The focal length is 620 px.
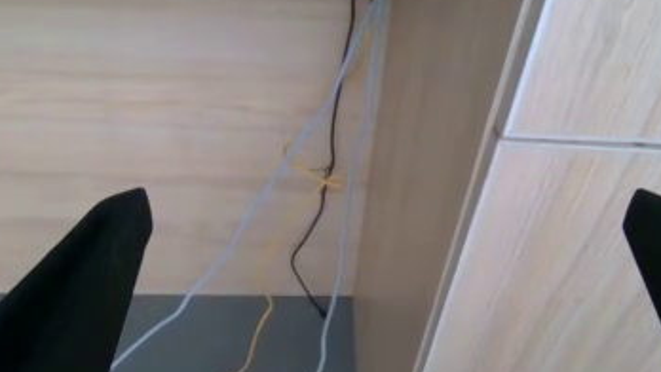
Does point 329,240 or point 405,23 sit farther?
point 329,240

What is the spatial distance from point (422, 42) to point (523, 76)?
282mm

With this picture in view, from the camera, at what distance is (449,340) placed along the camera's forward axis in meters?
0.565

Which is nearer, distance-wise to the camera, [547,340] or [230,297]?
[547,340]

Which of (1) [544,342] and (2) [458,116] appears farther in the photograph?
(1) [544,342]

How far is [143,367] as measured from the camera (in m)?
1.166

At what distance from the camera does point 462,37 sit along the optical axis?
490 mm

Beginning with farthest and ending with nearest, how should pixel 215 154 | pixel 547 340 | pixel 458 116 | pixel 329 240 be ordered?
1. pixel 329 240
2. pixel 215 154
3. pixel 547 340
4. pixel 458 116

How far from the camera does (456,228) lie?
483 mm

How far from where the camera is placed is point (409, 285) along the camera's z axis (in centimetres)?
66.8

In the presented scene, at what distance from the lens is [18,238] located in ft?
3.844

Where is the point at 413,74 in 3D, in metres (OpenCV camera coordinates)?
(0.090, -0.115, 0.689)

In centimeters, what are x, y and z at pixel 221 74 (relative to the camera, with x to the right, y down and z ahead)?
(-15.5, -15.7, 94.8)

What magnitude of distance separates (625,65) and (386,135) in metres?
0.505

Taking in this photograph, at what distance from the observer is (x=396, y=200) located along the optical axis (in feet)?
2.492

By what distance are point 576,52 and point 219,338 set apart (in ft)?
3.218

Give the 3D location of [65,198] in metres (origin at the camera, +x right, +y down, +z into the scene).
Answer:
(-0.449, 0.025, 1.109)

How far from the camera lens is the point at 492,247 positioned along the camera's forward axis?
0.478 m

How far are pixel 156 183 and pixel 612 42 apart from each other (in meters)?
0.856

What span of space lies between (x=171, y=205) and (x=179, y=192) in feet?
0.119

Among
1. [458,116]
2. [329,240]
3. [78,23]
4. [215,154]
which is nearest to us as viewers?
[458,116]

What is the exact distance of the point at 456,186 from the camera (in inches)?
19.28
